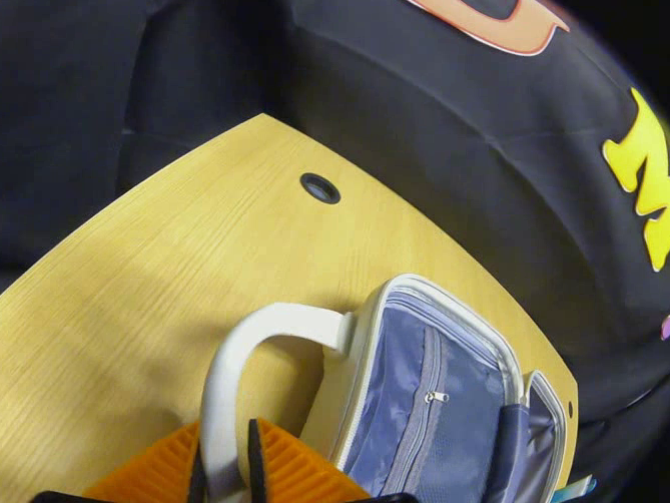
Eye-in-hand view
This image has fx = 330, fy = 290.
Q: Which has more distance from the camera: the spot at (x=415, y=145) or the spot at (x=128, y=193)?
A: the spot at (x=415, y=145)
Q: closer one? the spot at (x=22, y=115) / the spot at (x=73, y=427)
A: the spot at (x=73, y=427)
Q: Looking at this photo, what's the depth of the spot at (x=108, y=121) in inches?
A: 13.3 inches
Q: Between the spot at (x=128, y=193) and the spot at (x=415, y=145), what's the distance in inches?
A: 14.7 inches
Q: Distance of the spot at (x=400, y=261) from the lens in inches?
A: 13.7 inches
